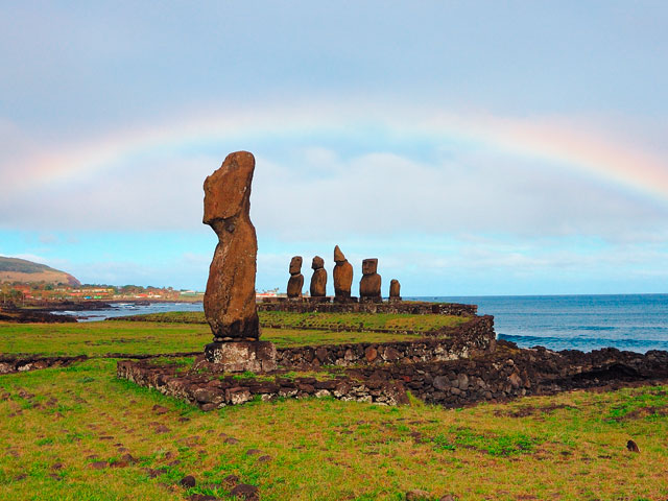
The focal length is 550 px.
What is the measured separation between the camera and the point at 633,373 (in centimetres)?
3023

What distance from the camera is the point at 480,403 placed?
1858 cm

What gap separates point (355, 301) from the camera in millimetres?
42188

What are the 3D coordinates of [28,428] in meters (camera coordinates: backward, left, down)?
(-11.19, 6.26, 3.65)

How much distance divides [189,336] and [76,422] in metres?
17.1

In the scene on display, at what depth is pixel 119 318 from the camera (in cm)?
4628

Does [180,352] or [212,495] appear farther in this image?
[180,352]

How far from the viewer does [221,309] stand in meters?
15.2

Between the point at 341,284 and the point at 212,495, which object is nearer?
the point at 212,495

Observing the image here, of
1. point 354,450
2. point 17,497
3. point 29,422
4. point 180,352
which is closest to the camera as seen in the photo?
point 17,497

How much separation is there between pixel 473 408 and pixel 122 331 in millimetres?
23263

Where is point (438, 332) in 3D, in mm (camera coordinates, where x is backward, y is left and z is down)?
(-29188, -5609, 4381)

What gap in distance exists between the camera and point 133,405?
521 inches

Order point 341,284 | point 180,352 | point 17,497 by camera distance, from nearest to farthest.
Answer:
point 17,497
point 180,352
point 341,284

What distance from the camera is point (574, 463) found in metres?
8.70

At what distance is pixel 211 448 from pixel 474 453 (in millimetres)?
4486

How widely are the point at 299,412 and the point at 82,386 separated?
687 centimetres

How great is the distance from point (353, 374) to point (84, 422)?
28.0 ft

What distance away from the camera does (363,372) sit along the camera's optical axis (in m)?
20.2

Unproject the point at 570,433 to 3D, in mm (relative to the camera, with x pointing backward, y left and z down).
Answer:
(-11414, -4943, 3830)

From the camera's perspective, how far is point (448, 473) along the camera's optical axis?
8055 mm

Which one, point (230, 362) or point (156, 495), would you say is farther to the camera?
point (230, 362)

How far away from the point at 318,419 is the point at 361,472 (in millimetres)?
3525
